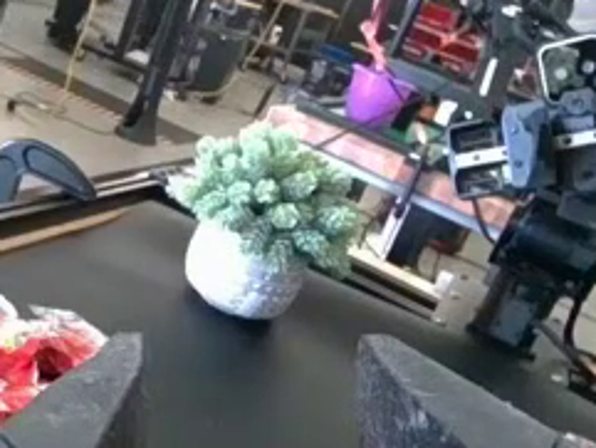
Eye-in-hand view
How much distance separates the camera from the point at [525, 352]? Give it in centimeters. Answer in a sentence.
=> Seen from the camera, the point at [525, 352] lies at a depth of 75.3 centimeters.
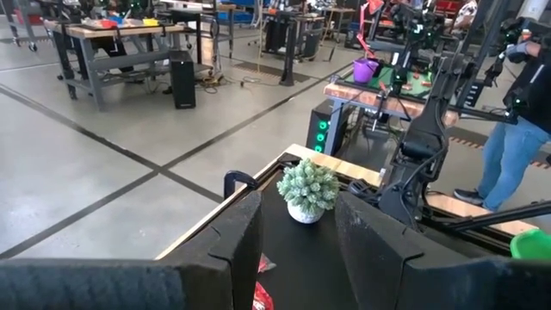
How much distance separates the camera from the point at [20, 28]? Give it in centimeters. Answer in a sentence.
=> Seen from the camera, the point at [20, 28] lies at a depth of 482.8 centimeters.
